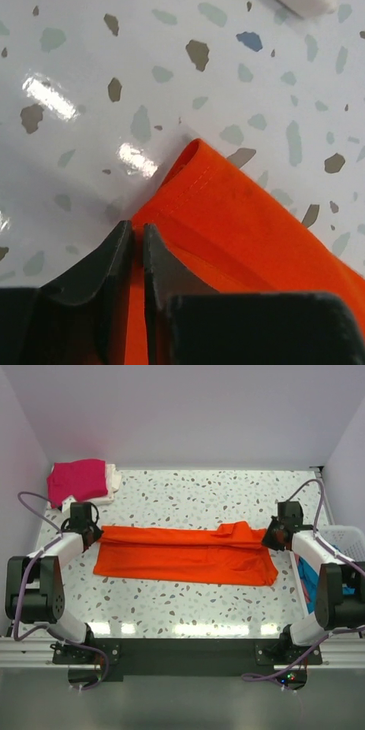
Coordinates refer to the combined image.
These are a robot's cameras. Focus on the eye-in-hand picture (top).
Is the cloth located at (252,239) to the gripper's left or to its right? Reply in plain English.
Measured against the claw, the cloth located at (252,239) lies right.
How far does the hand need to go straight ahead to be even with the cloth located at (252,239)? Reply in plain English.
The along-axis distance from the fingertips to the cloth located at (252,239) works out to 2.6 centimetres.
